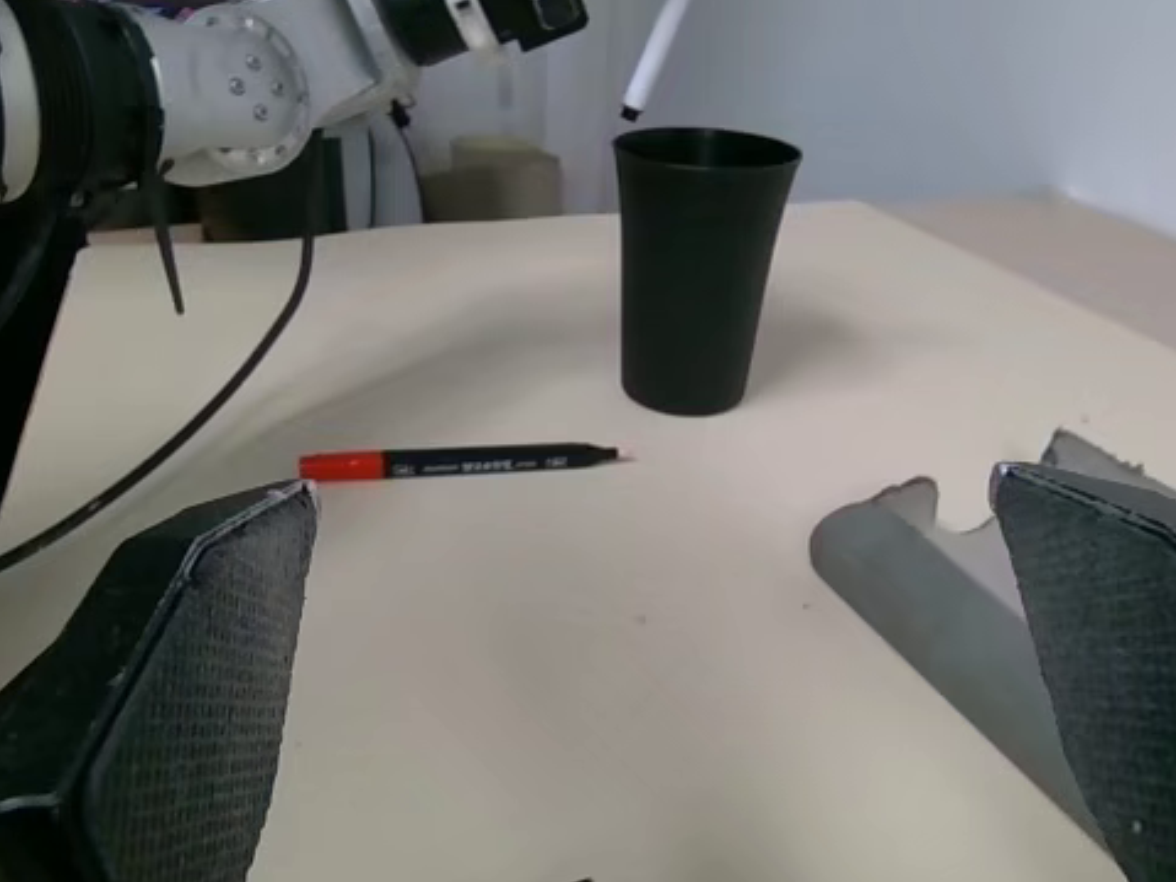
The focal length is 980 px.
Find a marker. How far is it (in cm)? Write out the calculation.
Location: (543, 458)
Opposite edges: (300, 469), (619, 455)
Size in the image = √((619 - 300)² + (469 - 455)²) = 319 px
Physical size ≈ 12.8 cm
Distance = focal length · physical size / size in the image = 980 · 12.8 / 319 = 39.3 cm
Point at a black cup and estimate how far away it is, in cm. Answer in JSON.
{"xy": [705, 249], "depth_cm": 39.8}
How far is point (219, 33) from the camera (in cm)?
32.7
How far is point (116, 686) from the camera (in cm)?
6.2
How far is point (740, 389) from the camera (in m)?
0.446
